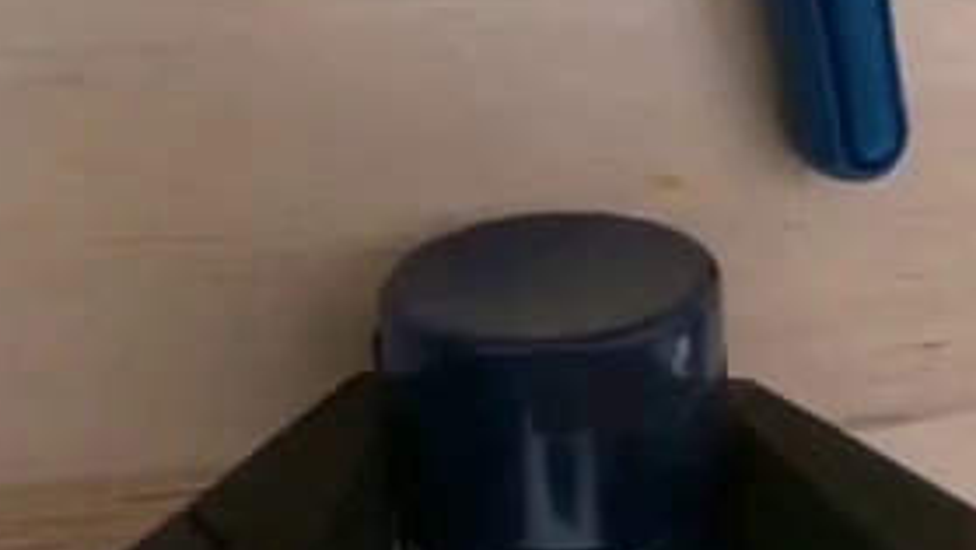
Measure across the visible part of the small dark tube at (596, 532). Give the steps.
Actual span ≈ 2.6 cm
Edge pixels: (399, 543), (720, 526)
Span in pixels = √((720 - 399)² + (543 - 526)²) = 321 px
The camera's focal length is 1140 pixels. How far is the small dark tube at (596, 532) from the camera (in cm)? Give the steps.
Depth = focal length × actual span / span in pixels = 1140 × 2.6 / 321 = 9.2 cm
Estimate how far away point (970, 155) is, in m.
0.126
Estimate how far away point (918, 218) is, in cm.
12.5
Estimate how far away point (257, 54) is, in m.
0.100
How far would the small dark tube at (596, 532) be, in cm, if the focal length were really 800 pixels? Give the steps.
Depth = focal length × actual span / span in pixels = 800 × 2.6 / 321 = 6.5 cm
